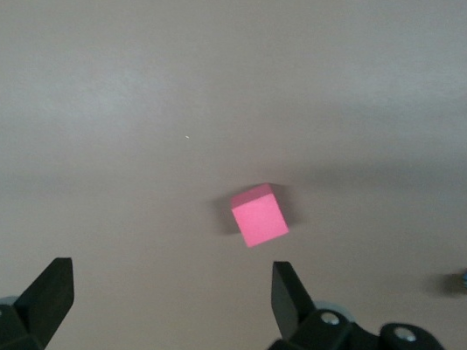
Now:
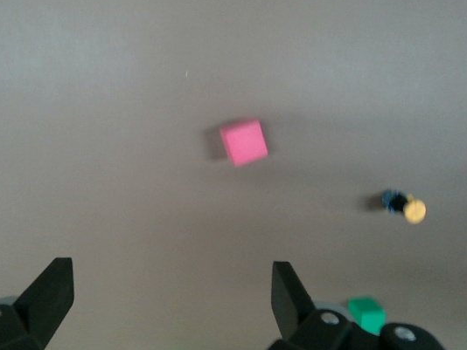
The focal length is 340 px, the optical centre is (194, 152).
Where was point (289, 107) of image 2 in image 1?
[317, 166]
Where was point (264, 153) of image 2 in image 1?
[283, 229]
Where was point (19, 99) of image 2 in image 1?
[15, 175]
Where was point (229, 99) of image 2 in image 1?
[240, 161]
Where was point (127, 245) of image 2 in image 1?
[136, 330]
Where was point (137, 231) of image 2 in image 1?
[146, 315]
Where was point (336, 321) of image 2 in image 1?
on the gripper
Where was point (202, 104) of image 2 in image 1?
[208, 169]
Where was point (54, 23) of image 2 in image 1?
[43, 94]
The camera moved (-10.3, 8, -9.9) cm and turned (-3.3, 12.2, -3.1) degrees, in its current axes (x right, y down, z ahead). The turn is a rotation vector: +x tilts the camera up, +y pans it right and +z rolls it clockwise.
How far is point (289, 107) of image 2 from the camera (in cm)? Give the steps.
Match in image 1: (317, 166)
Lens distortion: small
Without the rotation = (317, 166) rotated by (3.3, -12.2, 3.1) degrees = (239, 151)
Shift in x = 239 - 289 = -50 px
Pixels from centre = 239 - 194 = 45 px
Depth = (focal length × move right - pixels from centre × move ahead) / shift = (340 × (-10.3) - 45 × (-9.9)) / (-50) = (-3502 - (-445.5)) / (-50) = -3056.5 / (-50) = 61.1 cm
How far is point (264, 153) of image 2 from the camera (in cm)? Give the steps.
Match in image 1: (283, 229)
Lens distortion: small
Without the rotation = (283, 229) rotated by (3.3, -12.2, 3.1) degrees = (205, 209)
Shift in x = 205 - 264 = -59 px
Pixels from centre = 205 - 194 = 11 px
Depth = (focal length × move right - pixels from centre × move ahead) / shift = (340 × (-10.3) - 11 × (-9.9)) / (-59) = (-3502 - (-108.9)) / (-59) = -3393.1 / (-59) = 57.5 cm
